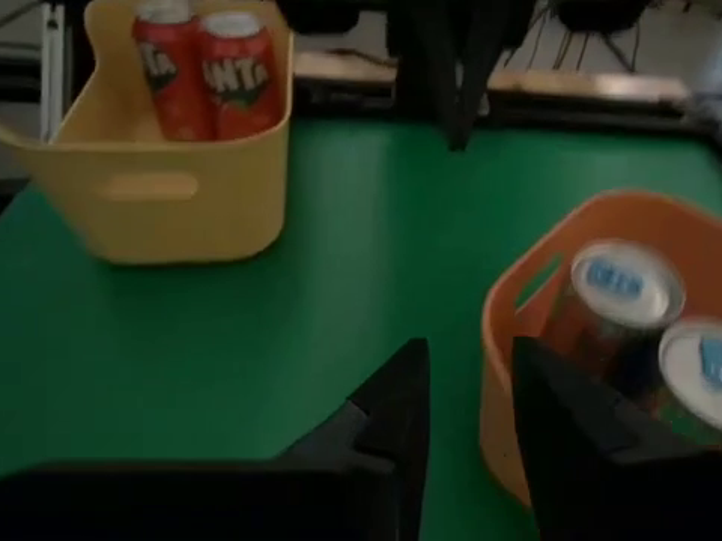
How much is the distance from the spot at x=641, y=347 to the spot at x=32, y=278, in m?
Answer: It's about 0.424 m.
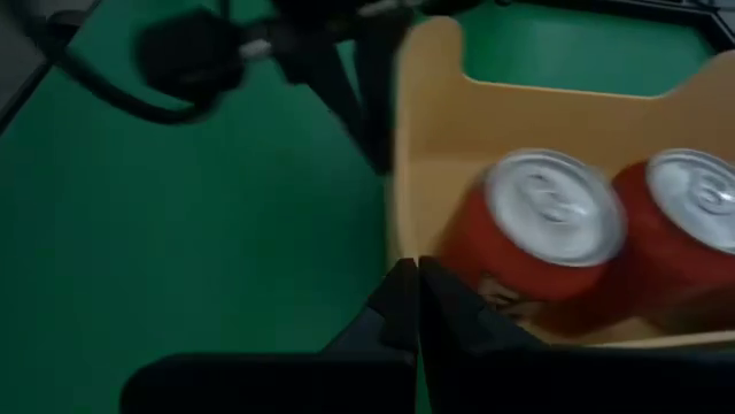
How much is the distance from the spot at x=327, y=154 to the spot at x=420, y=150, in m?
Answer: It's about 0.085 m.
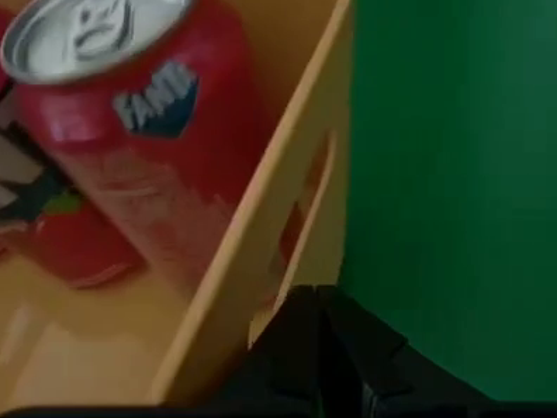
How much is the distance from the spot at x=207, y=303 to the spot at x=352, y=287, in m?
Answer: It's about 0.125 m.
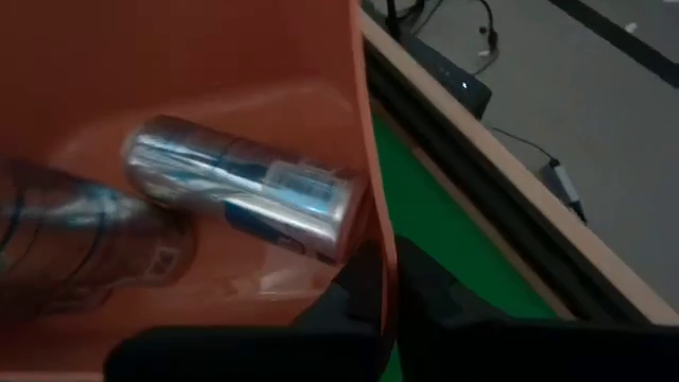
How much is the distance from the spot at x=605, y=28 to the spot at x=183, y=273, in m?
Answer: It's about 1.495 m.
